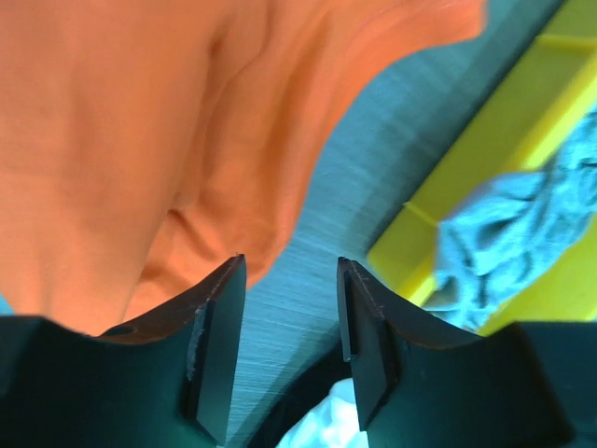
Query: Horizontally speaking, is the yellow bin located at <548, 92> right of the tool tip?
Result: Yes.
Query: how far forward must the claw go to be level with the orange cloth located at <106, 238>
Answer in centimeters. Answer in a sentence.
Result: The orange cloth located at <106, 238> lies ahead of the gripper tips, along the gripper axis, by 1.0 cm.
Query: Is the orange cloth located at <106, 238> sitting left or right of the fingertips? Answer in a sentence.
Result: Horizontally, the orange cloth located at <106, 238> is offset from the gripper to the left.
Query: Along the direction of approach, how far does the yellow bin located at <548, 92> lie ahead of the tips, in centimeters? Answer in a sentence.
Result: The approach depth from the fingertips to the yellow bin located at <548, 92> is about 10.3 cm.
